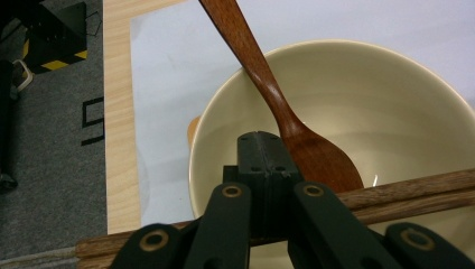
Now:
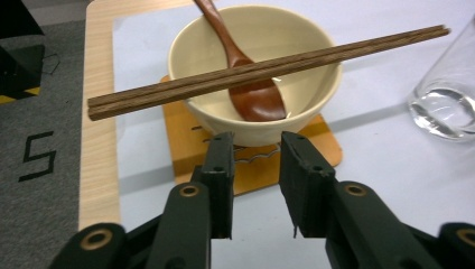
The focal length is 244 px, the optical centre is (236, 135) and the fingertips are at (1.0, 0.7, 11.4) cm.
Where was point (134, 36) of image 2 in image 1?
[157, 49]
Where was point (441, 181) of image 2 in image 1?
out of view
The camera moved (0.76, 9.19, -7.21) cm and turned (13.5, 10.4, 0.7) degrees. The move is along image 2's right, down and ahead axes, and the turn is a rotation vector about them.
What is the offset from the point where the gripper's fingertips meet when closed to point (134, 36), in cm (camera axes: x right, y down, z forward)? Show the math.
In image 1: (157, 49)
Lens distortion: small
Corrected for the turn = (157, 49) rotated by (-13.5, -10.4, -0.7) degrees = (110, 107)
Shift in y = 107 - 36 = 71 px
Pixels from centre = 107 - 135 = -28 px
Depth = (focal length × move down - pixels from centre × move ahead) / shift = (244 × 9.19 - (-28) × (-7.21)) / 71 = (2242.36 - 201.88) / 71 = 2040.48 / 71 = 28.7 cm
Right of the camera = (x - centre x) × depth / focal length = (134 - 236) × 28.7 / 244 = -12.0 cm
Down from the camera = (y - centre y) × depth / focal length = (36 - 135) × 28.7 / 244 = -11.6 cm
Offset = (right, down, depth) - fingertips = (-12.0, -11.6, 28.7) - (1.0, 0.7, 11.4) = (-13.0, -12.3, 17.3) cm
Would closing now pinch that exact spot? no
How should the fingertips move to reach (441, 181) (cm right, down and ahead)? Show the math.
In image 1: out of view, so can't triangulate
Estimated depth ≈ 19.4 cm
Right of the camera ≈ 16.5 cm
Down from the camera ≈ 3.7 cm
Offset = (right, down, depth) - fingertips = (16.5, 3.7, 19.4) - (1.0, 0.7, 11.4) = (15.5, 3.0, 8.0) cm
Would closing now pinch that exact spot? no
